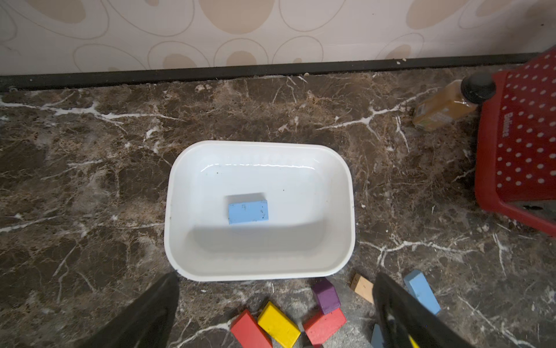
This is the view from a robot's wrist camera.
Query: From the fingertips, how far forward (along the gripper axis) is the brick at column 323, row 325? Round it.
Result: About 4 in, forward only.
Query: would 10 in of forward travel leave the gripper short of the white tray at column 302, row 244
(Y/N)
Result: N
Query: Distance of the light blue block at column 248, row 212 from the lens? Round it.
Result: It's 12 in away.
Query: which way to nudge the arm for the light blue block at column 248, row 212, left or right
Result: My answer: left.
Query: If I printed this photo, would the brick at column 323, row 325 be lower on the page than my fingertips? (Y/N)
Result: Y.
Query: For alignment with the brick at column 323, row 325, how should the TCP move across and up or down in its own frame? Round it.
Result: In the gripper's frame, pointing the fingers straight at the brick at column 323, row 325 calls for a shift of 3 in right and 9 in down.
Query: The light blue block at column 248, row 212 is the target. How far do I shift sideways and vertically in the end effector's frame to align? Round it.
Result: It's 2 in left and 4 in down.
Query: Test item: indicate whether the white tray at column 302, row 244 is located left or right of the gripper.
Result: Pretty sure it's right.
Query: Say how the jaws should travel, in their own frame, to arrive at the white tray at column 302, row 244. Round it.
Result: Move the gripper 2 in right, 6 in down and 7 in forward.
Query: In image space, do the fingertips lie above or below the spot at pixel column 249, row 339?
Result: The fingertips appear above the spot at pixel column 249, row 339 in the image.
